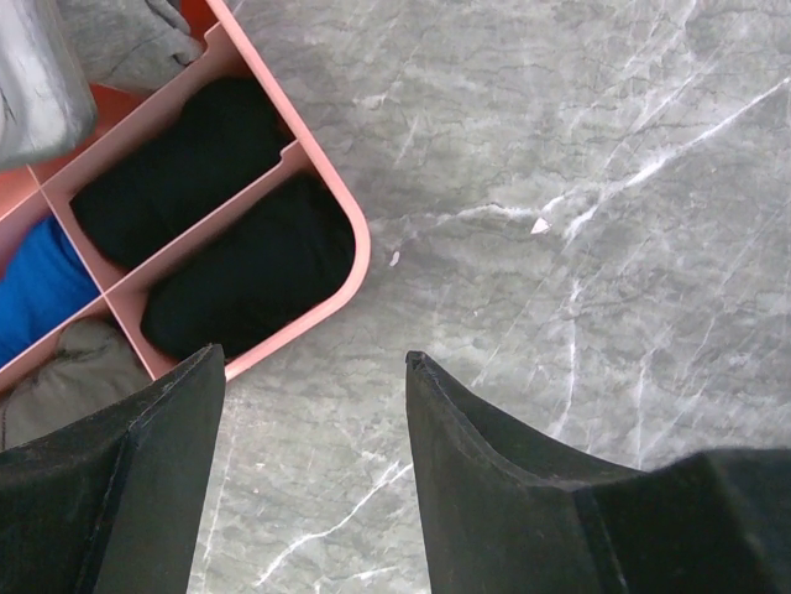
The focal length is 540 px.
The off-center distance of the blue roll from the gripper centerline is 148 mm to the left.
Measured along the approach axis, the fingertips are short of the blue roll by 85 mm.
